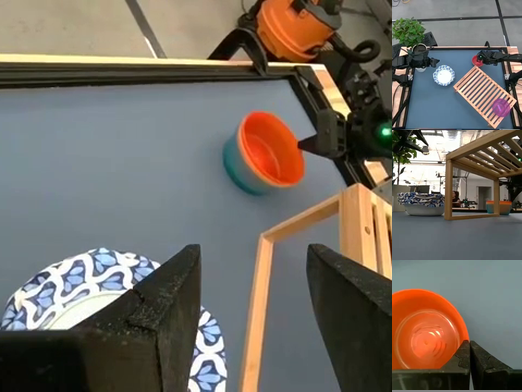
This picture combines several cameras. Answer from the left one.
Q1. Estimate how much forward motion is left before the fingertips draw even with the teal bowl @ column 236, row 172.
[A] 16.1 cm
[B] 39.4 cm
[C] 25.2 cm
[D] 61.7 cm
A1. B

